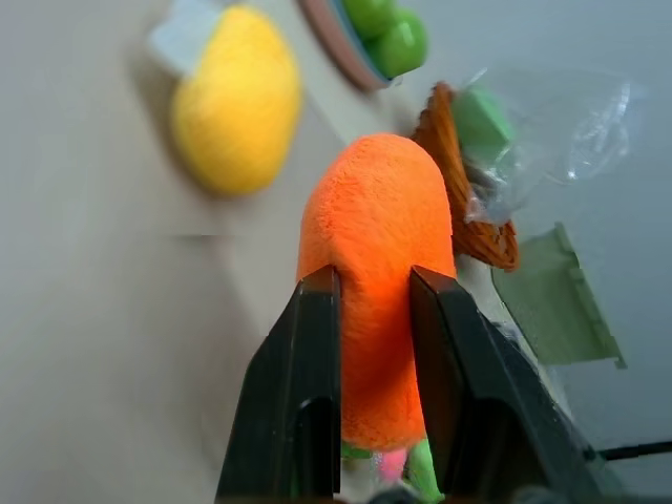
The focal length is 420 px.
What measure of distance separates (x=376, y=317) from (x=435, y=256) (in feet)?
0.083

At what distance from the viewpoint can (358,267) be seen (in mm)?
93

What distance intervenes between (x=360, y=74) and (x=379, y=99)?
0.312 feet

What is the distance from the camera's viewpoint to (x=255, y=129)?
0.587 ft

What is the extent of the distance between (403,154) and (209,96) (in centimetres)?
9.6

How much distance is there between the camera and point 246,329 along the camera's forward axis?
0.185 metres

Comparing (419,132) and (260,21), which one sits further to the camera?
(419,132)

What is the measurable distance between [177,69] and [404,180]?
11.8 cm

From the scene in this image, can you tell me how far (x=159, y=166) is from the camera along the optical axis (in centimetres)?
17.7

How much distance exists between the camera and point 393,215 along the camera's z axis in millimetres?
100

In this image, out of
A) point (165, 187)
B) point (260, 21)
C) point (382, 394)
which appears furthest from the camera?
point (260, 21)

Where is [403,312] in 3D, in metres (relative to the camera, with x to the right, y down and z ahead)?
(0.016, 0.014, 0.095)

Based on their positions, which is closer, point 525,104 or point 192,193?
point 192,193

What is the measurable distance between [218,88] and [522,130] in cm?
41.4

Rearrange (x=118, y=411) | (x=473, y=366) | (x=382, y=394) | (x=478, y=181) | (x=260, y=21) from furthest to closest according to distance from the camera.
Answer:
(x=478, y=181)
(x=260, y=21)
(x=118, y=411)
(x=382, y=394)
(x=473, y=366)

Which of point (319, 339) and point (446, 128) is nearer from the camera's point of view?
point (319, 339)

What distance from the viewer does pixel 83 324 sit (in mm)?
126

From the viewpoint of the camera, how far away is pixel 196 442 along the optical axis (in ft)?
0.474

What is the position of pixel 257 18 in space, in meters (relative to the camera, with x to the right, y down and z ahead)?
(-0.039, -0.117, 0.204)

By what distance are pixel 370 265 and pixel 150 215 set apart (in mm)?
109

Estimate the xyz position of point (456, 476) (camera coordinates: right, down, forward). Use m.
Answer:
(0.020, 0.037, 0.068)

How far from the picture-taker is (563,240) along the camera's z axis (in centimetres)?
69.8

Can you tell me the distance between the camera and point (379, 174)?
4.09 inches
